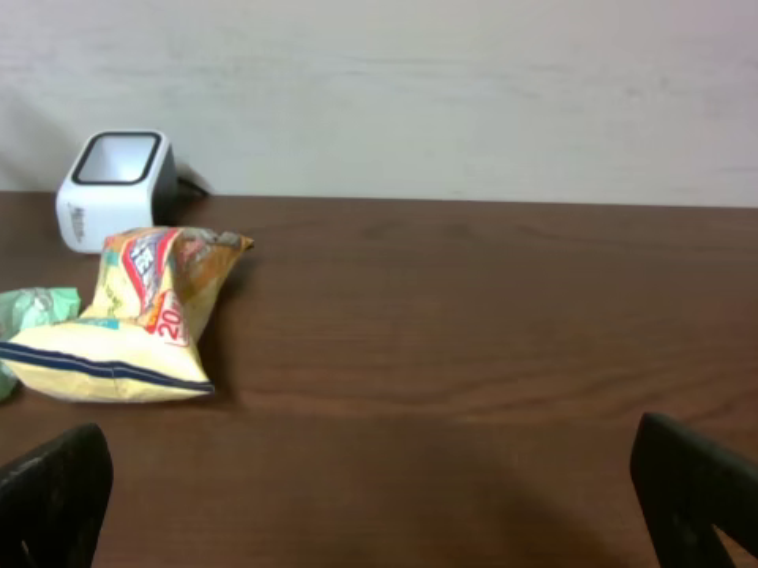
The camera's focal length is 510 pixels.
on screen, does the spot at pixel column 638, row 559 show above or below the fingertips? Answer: below
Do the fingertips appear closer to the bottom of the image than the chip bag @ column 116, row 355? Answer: yes
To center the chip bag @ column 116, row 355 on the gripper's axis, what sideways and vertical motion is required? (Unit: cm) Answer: left: 14.0 centimetres, down: 8.7 centimetres
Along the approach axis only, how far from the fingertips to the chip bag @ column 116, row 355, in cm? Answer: ~17.2 centimetres
